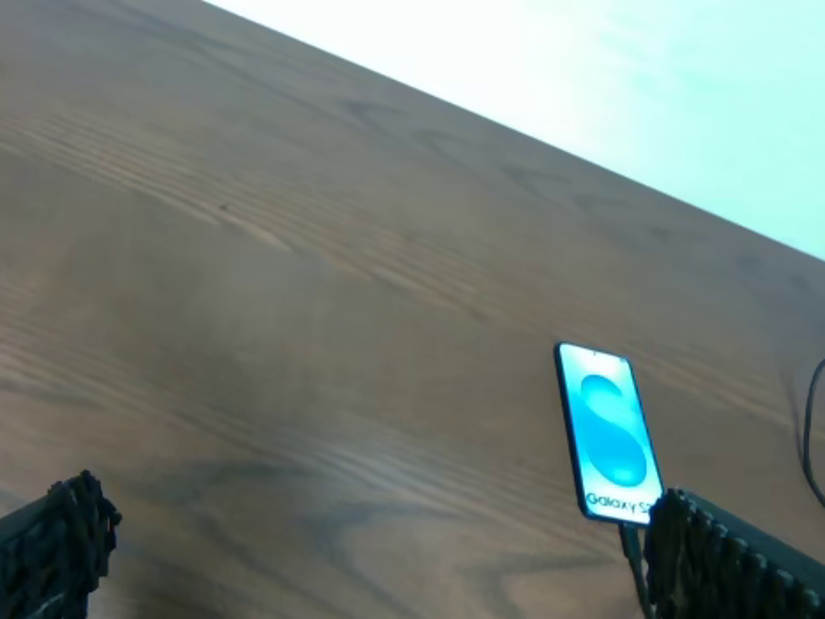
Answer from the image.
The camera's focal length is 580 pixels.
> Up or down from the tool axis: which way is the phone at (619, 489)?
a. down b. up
a.
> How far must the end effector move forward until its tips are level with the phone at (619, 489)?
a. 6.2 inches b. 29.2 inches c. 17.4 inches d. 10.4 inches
d.
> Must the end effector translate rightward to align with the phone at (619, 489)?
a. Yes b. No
a.
